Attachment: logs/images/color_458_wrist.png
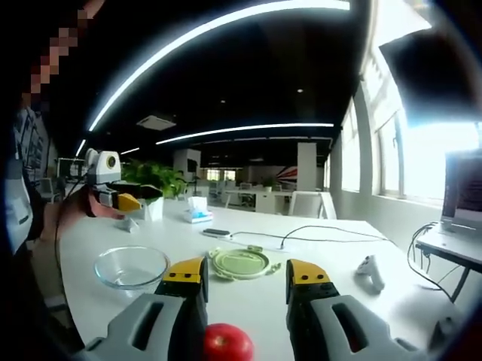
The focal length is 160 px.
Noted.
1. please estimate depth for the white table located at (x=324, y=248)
~51.1 cm
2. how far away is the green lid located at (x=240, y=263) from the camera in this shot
~40.3 cm
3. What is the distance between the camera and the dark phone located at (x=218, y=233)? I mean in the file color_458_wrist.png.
~62.0 cm
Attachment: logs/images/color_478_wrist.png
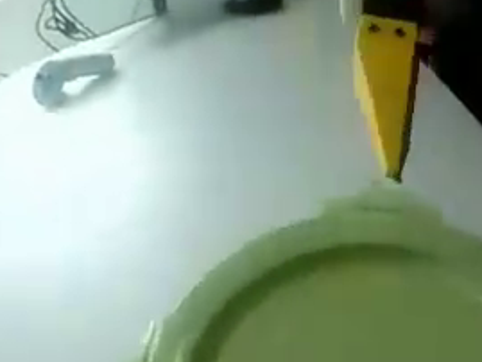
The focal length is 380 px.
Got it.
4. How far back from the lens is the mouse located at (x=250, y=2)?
~56.2 cm
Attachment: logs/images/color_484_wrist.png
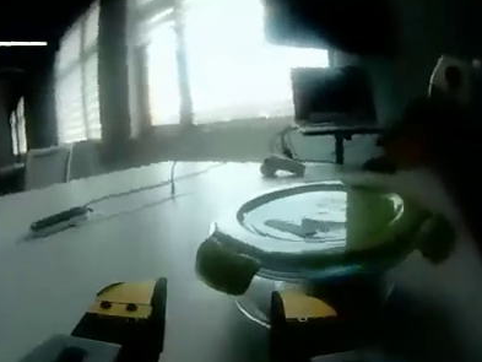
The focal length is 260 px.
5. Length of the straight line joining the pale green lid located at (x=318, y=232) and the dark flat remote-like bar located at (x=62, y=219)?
~42.7 cm
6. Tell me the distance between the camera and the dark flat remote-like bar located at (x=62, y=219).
~37.8 cm
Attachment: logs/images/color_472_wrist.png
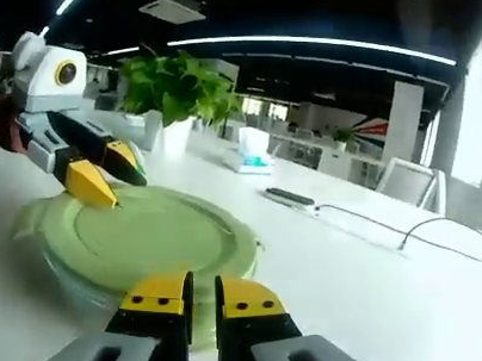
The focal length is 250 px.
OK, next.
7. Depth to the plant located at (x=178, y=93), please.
~62.9 cm
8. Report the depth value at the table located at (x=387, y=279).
~31.1 cm
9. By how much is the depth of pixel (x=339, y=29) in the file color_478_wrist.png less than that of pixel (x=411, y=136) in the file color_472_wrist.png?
376.8 cm
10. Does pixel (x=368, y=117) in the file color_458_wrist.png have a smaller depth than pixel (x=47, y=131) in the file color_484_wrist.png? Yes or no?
Yes
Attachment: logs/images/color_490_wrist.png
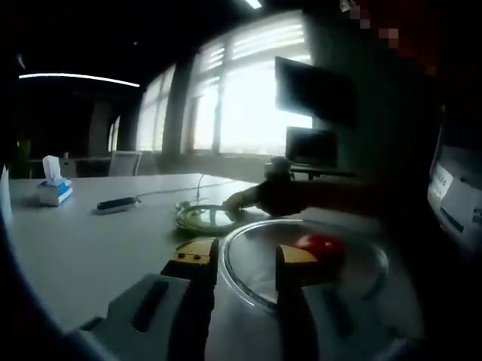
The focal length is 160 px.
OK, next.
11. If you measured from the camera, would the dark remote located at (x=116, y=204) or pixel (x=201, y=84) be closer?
The dark remote located at (x=116, y=204)
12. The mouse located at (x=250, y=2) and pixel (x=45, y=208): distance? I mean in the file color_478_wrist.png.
~42.4 cm
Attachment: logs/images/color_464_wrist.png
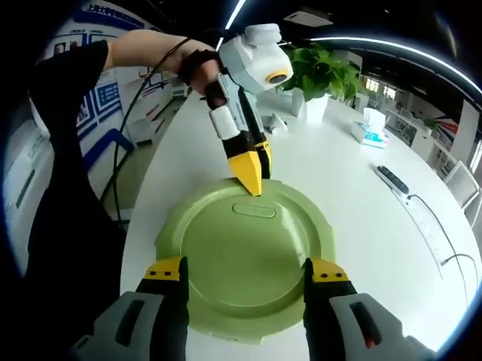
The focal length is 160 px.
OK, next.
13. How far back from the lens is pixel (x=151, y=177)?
~30.6 cm
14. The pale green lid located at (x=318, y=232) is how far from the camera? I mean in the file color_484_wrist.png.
~15.8 cm
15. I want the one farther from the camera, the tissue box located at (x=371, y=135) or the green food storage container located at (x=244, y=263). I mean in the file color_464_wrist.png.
The tissue box
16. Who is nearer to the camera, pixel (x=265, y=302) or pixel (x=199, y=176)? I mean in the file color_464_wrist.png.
Pixel (x=265, y=302)
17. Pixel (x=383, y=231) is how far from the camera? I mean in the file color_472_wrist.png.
~51.4 cm
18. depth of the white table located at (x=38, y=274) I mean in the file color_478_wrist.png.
~27.6 cm
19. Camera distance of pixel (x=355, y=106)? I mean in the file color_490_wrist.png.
~92.3 cm
